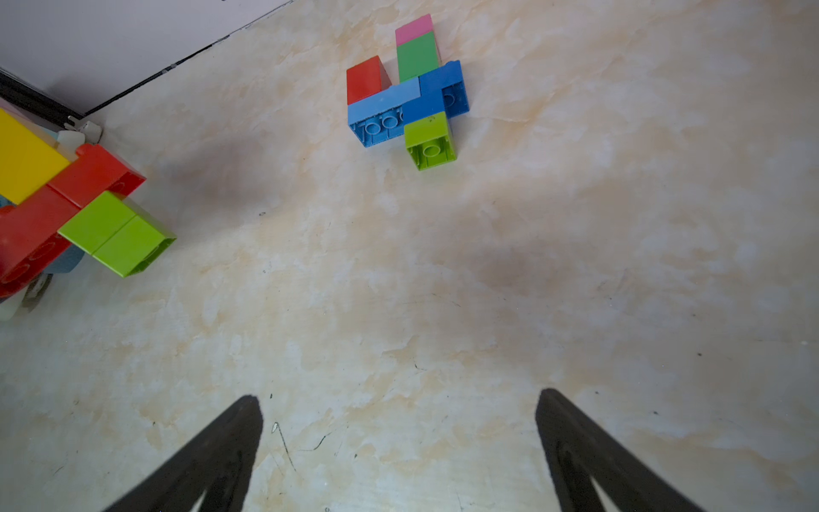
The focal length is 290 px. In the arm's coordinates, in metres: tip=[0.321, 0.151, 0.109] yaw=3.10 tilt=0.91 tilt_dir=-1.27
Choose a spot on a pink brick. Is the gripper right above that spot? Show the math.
Pink brick: pixel (419, 27)
Where the gripper would land: (462, 390)
Error right in the image: about -0.009 m
Error up in the image: about 0.259 m
Image right, in the arm's axes = (cos(yaw), sin(yaw)) = (cos(3.10), sin(3.10)) = (-0.999, 0.042)
Image up, in the arm's axes = (-sin(yaw), cos(yaw)) = (-0.042, -0.999)
Move = error right * image right + error up * image up = -0.009 * (-0.999, 0.042) + 0.259 * (-0.042, -0.999) = (-0.002, -0.259) m
New position = tip + move = (0.321, 0.151) + (-0.002, -0.259) = (0.319, -0.108) m
Length of the move = sqrt((-0.002)^2 + (-0.259)^2) = 0.259 m
Lined up (within 0.02 m)? 0.259 >= 0.02, so no
